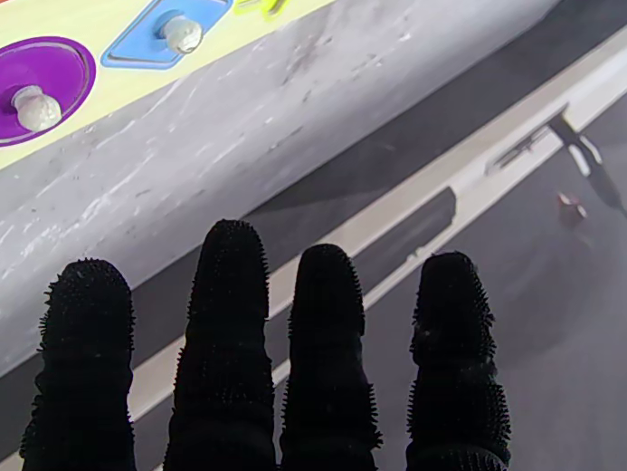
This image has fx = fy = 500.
Pixel (605,121) is how far from the camera in mm? Leave out the unit.
838
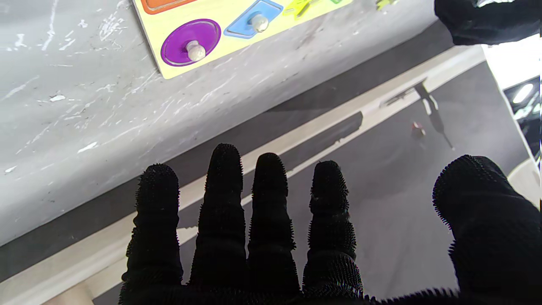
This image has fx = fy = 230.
Pixel (479,117) is how far from the camera in mm? Leave out the unit.
828
